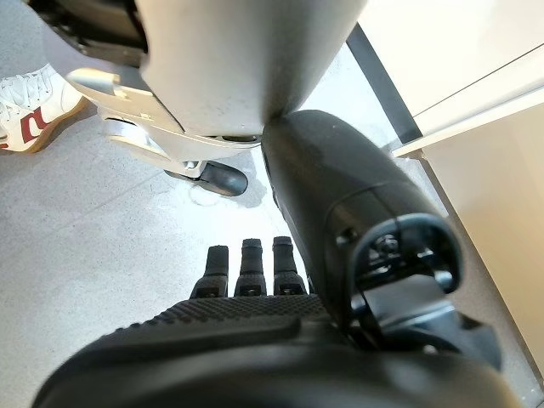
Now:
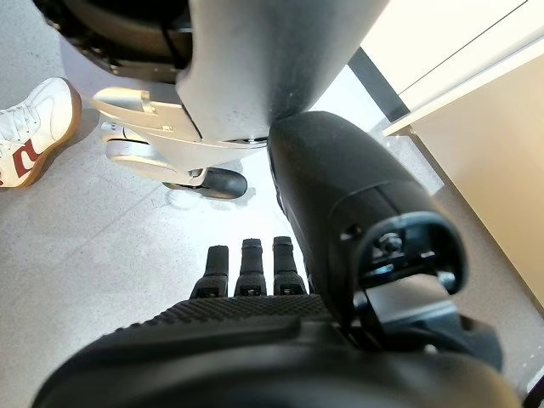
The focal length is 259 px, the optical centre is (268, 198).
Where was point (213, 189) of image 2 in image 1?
[213, 184]
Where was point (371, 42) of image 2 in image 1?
[393, 61]
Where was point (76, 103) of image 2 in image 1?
hidden
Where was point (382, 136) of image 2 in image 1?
[392, 156]
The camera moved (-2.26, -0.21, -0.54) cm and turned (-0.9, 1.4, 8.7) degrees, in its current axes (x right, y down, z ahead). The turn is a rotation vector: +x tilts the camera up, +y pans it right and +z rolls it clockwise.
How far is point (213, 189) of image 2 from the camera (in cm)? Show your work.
Same point in image 1: (213, 184)
Lens distortion: small
Without the rotation = (213, 184) rotated by (0.9, -1.4, -8.7) degrees = (205, 189)
Parallax in x = 205 - 213 = -8 px, too small to triangulate
Depth by eye ≈ 62.2 cm
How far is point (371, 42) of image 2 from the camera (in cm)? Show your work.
Same point in image 1: (393, 61)
Lens distortion: small
Without the rotation = (393, 61) rotated by (0.9, -1.4, -8.7) degrees = (364, 40)
Parallax in x = 364 - 371 = -7 px, too small to triangulate
Depth by eye ≈ 74.6 cm
